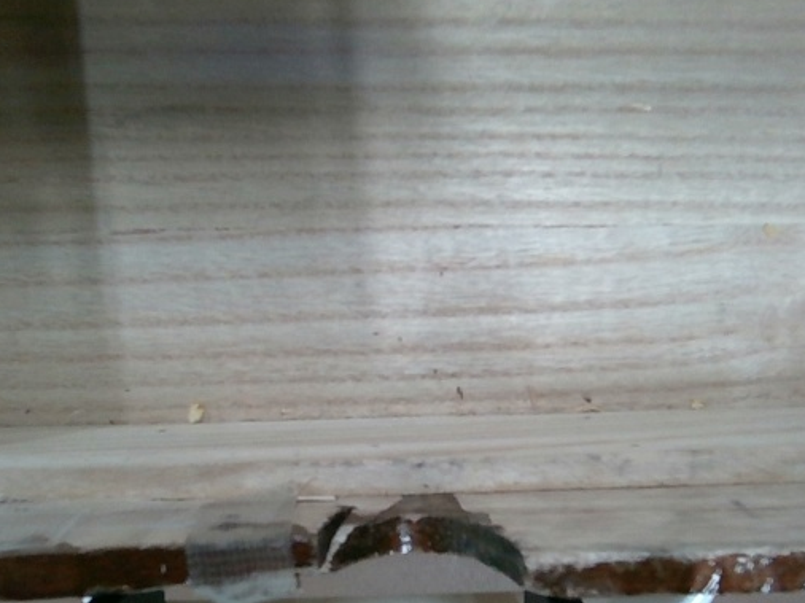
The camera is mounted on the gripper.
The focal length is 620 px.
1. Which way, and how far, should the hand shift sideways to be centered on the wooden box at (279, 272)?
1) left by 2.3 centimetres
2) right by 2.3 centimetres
1
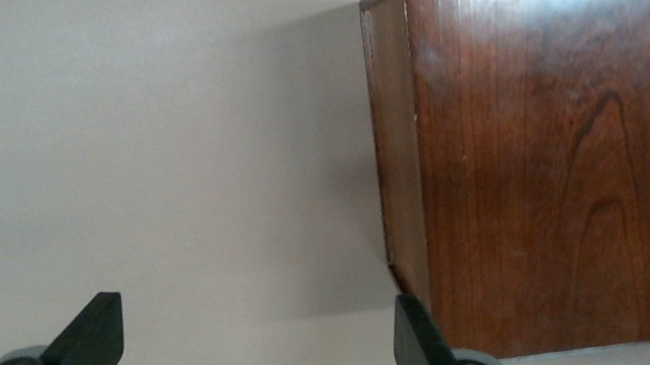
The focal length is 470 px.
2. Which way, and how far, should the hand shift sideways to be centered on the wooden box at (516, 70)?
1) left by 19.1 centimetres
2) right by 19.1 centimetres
2
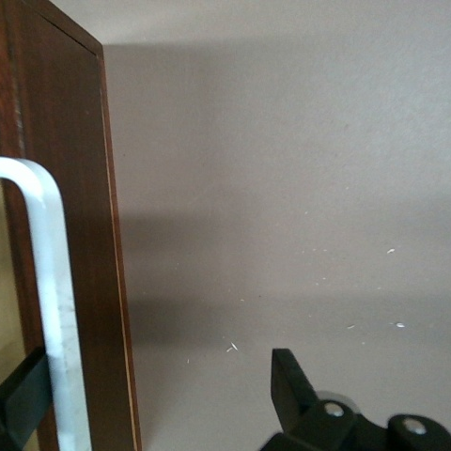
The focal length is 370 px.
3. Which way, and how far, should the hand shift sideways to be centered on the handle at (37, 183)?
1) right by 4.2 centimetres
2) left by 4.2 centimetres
2
